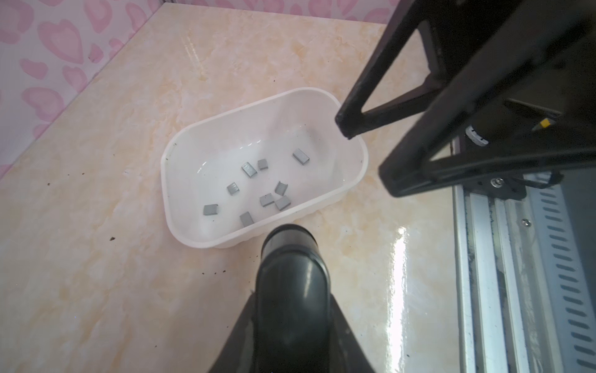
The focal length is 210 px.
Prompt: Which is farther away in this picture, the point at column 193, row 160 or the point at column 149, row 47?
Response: point at column 149, row 47

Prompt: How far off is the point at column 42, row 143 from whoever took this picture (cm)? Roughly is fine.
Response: 38

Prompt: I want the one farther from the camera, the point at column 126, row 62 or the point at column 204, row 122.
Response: point at column 126, row 62

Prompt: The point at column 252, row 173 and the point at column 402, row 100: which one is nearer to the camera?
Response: point at column 402, row 100

